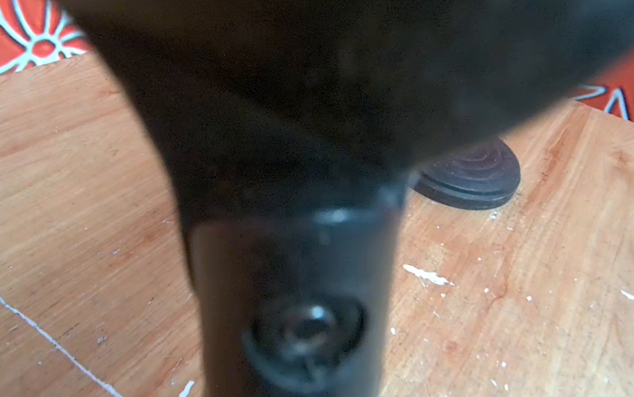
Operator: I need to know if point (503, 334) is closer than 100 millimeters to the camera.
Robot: No.
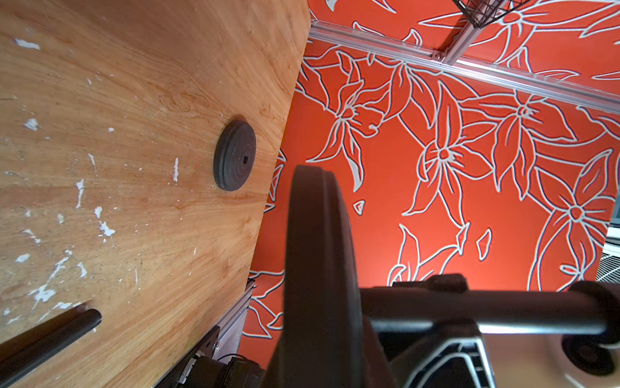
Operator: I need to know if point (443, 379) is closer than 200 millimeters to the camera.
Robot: Yes.
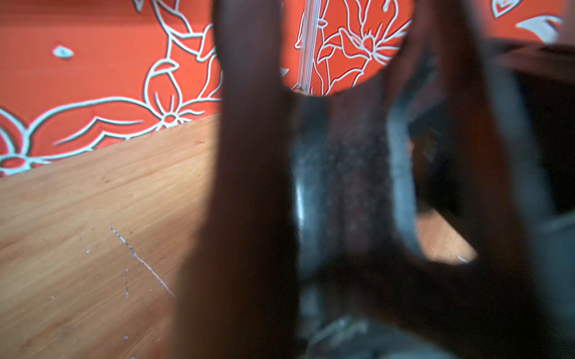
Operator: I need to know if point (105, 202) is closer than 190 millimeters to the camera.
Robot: No.
